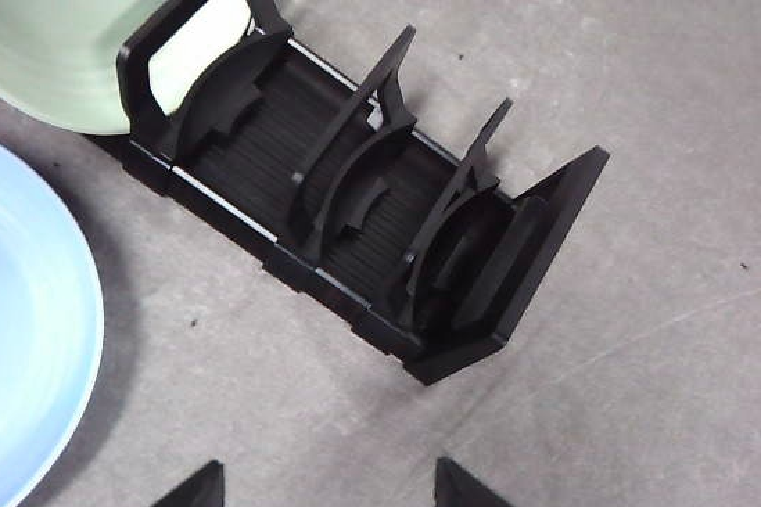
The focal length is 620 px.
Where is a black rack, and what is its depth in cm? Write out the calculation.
Position in the image: (309, 165)
Edges: (141, 27), (538, 282)
Size in the image = sqrt((538 - 141)**2 + (282 - 27)**2) = 472 px
Real size ~ 19.2 cm
Distance = focal length * real size / size in the image = 620 * 19.2 / 472 = 25.2 cm
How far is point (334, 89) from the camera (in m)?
0.343
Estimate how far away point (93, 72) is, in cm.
28.4
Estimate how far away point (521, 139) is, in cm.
38.5
